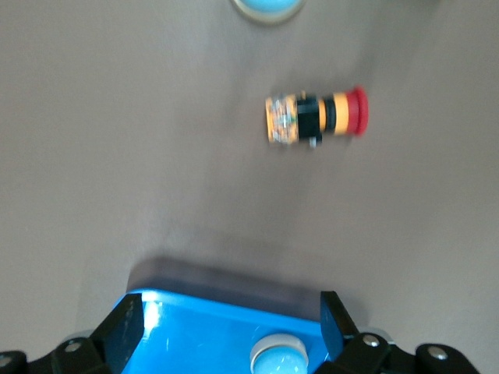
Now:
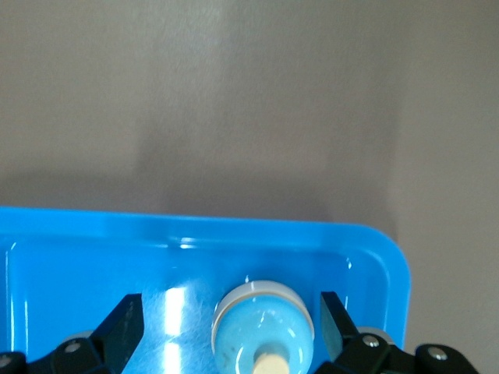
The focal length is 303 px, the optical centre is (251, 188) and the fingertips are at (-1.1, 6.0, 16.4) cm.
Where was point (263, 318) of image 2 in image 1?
[282, 359]
